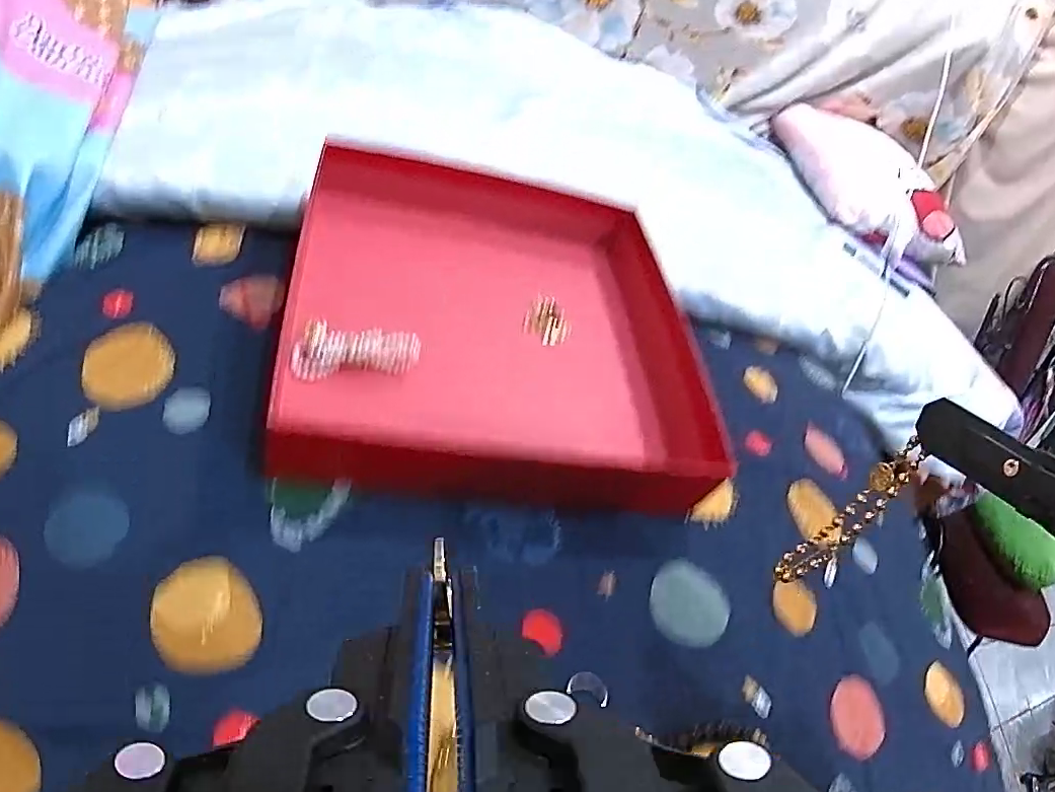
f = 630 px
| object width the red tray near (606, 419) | 9.9 in |
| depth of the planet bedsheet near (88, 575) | 8.9 in |
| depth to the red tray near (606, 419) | 14.6 in |
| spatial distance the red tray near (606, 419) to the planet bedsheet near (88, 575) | 11.6 in |
